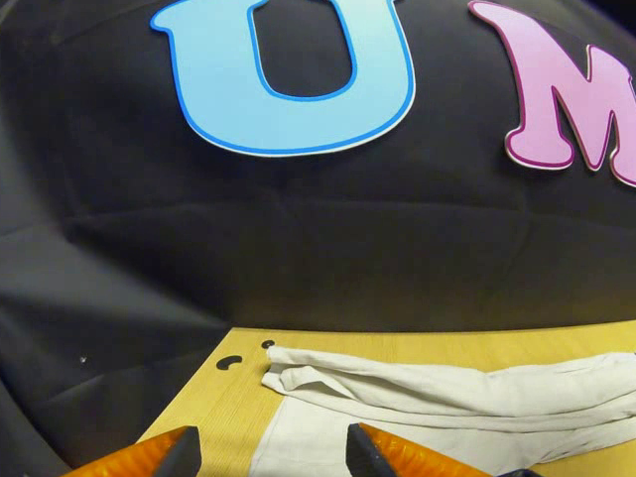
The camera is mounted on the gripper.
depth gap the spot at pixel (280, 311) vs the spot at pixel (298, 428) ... 8.6 inches
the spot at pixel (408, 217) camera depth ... 15.8 inches
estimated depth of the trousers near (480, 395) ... 13.2 inches
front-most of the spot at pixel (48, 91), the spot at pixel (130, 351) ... the spot at pixel (48, 91)
